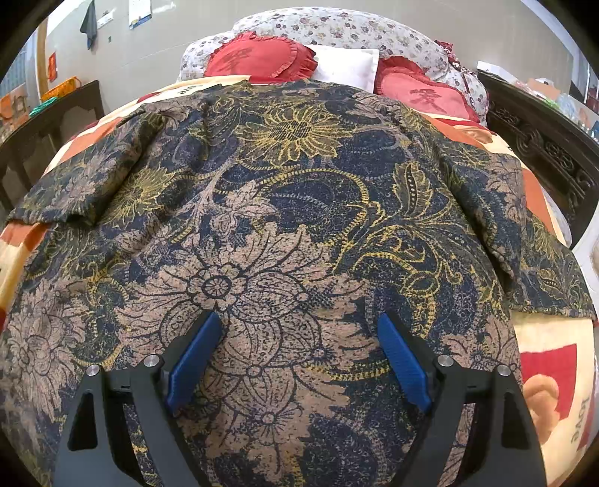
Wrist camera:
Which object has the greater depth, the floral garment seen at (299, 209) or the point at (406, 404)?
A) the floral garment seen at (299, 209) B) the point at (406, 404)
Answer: A
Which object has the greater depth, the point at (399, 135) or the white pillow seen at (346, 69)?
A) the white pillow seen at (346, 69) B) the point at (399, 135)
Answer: A
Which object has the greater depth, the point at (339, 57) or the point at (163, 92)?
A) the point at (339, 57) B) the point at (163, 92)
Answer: A
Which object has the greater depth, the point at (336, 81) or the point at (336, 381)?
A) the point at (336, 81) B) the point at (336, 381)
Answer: A
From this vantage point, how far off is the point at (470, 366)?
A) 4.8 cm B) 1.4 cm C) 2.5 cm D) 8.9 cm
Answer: D
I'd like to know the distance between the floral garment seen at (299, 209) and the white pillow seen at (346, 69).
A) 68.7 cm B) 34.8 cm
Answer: A
